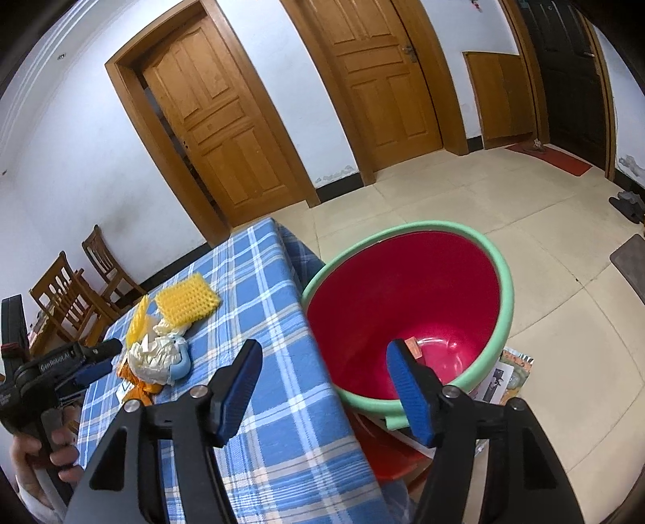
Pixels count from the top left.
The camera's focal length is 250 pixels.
The wooden doors @ 217,120 or the red basin @ 455,346, farther from camera?

the wooden doors

Which is nearer in depth, the spot at pixel 202,86 or the spot at pixel 510,403?

the spot at pixel 510,403

closer to camera: the spot at pixel 248,263 or the spot at pixel 302,442?

the spot at pixel 302,442

Which is closer to the camera if you compare the spot at pixel 267,318 and the spot at pixel 159,252?

the spot at pixel 267,318

Where along the depth axis is the spot at pixel 204,285, counting from the camera (inches)?

~12.5 inches

What's the straight distance from the red basin @ 455,346 over to the wooden doors @ 217,120 (inches)?

~82.0 inches

